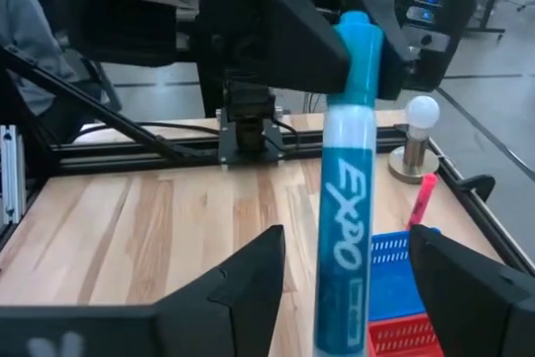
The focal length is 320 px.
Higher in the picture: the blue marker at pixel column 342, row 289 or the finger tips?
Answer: the finger tips
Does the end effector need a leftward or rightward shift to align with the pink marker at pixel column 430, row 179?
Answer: right
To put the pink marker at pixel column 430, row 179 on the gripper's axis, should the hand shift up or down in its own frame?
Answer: down
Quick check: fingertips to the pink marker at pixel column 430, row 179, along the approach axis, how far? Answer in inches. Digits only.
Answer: 12.6
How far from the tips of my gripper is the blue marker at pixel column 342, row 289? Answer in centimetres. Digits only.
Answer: 2.0
